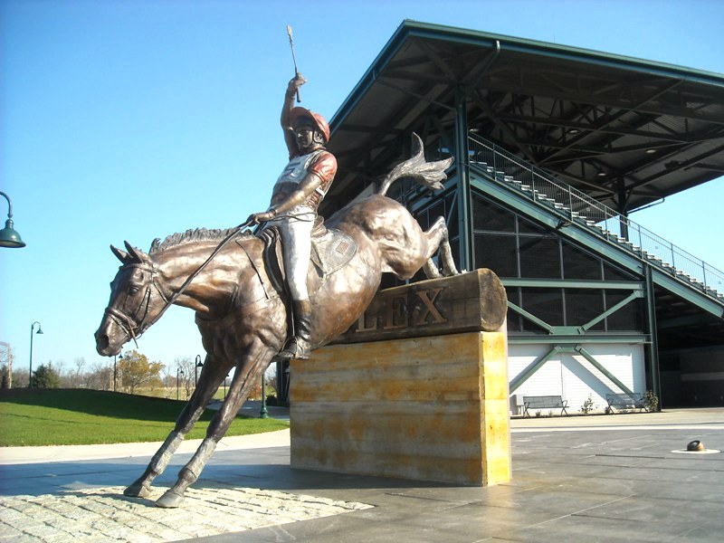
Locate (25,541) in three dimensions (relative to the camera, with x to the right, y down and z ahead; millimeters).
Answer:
(-2476, 1989, 4738)

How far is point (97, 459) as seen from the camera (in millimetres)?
12000

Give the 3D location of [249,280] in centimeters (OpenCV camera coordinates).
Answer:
(-111, 8, 634)

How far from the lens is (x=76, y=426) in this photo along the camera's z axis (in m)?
22.0

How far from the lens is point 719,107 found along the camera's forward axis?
28.0 m

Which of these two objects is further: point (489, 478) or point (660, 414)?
point (660, 414)

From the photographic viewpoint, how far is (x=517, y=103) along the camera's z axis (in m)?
29.8

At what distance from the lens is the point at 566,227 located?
26.9 metres

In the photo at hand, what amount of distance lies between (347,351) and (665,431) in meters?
8.58

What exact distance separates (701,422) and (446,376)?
14.0 meters

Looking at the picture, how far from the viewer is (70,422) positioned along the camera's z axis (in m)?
23.9

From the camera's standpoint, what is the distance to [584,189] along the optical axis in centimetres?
3756

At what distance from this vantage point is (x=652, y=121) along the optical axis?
3070 cm

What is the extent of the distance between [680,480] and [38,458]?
11.8 m

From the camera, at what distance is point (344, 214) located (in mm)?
7973

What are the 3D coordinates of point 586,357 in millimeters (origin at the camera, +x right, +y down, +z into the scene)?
(9350, 3556, 26750)

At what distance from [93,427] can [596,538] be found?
20.7 meters

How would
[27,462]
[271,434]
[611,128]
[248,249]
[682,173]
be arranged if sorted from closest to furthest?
[248,249], [27,462], [271,434], [611,128], [682,173]

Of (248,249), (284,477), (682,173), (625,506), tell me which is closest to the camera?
(625,506)

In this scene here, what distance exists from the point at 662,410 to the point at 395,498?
2527cm

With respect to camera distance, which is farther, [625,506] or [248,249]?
[248,249]

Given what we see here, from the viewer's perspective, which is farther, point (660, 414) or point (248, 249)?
point (660, 414)

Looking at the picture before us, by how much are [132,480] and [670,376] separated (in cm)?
3440
